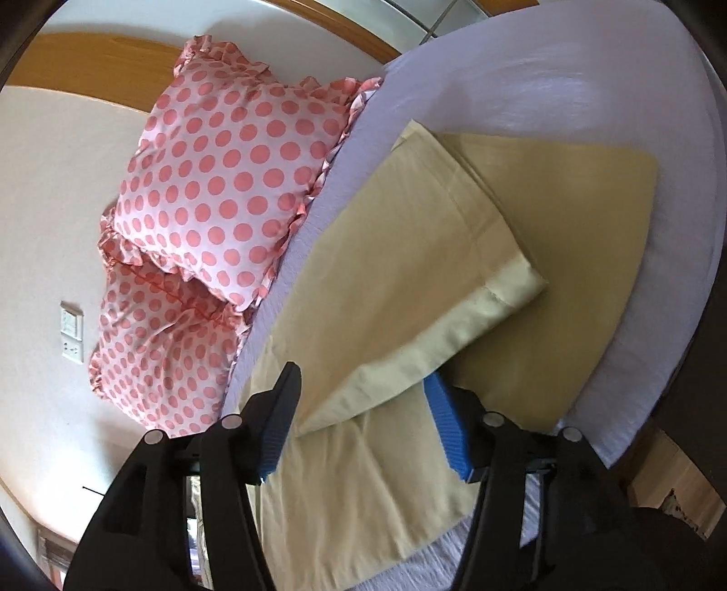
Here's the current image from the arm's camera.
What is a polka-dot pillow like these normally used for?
It is used for resting the head or back on comfortably.

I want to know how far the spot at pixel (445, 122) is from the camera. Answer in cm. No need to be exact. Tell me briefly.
19 cm, roughly.

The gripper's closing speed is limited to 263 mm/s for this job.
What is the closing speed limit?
263 mm/s

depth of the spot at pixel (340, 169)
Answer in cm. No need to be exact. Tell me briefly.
34 cm, roughly.

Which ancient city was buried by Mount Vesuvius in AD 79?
Pompeii

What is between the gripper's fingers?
Tan fabric

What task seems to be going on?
A tan piece of clothing or cloth is being folded.

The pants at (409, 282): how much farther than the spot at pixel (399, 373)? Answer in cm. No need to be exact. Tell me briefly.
Around 4 cm deeper.

